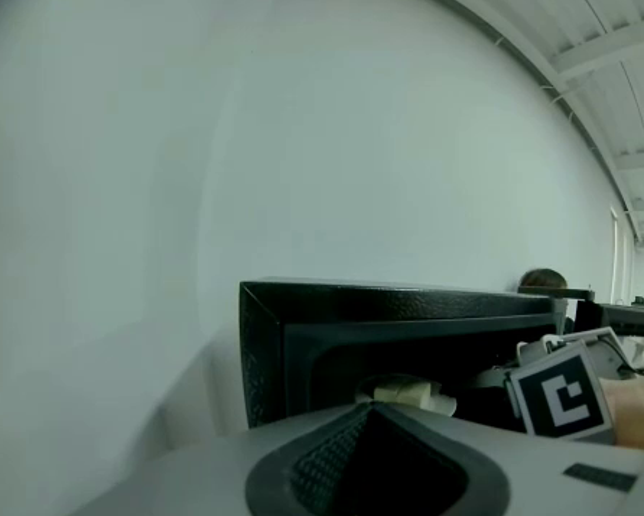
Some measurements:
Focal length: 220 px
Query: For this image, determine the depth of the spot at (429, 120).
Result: It's roughly 683 mm from the lens.
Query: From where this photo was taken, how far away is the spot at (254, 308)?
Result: The spot at (254, 308) sits about 105 mm away.
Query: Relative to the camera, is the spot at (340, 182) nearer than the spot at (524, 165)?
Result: yes
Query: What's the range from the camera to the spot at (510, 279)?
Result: The camera is 732 mm from the spot at (510, 279).
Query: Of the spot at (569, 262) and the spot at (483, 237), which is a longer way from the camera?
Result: It's the spot at (569, 262).
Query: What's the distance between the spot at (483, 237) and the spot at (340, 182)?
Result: Estimated: 585 mm.
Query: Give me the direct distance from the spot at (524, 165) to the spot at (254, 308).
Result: About 1369 mm.
